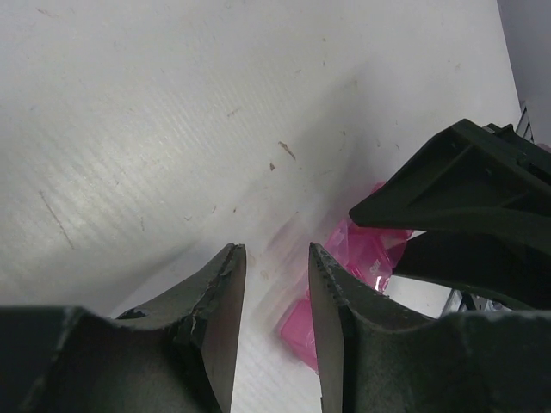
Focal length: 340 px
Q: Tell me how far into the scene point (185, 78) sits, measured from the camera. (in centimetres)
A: 15.6 centimetres.
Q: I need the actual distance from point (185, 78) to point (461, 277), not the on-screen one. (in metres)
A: 0.198 metres.
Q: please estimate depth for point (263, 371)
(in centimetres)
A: 18.2 centimetres.
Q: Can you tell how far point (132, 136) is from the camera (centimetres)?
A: 14.0 centimetres.
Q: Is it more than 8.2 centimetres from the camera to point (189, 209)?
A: Yes.
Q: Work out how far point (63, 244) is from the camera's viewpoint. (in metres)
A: 0.122 metres.
